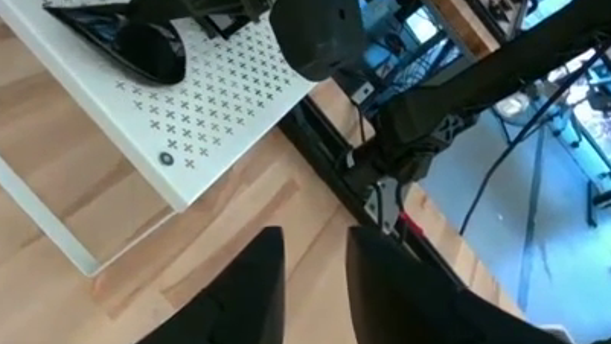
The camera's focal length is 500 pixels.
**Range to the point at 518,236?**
Around 311.9 cm.

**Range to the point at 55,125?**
Around 42.3 cm.

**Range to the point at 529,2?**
Around 180.5 cm.

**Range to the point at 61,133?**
Around 42.4 cm.

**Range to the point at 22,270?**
Around 35.2 cm.

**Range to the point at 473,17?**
Around 146.5 cm.

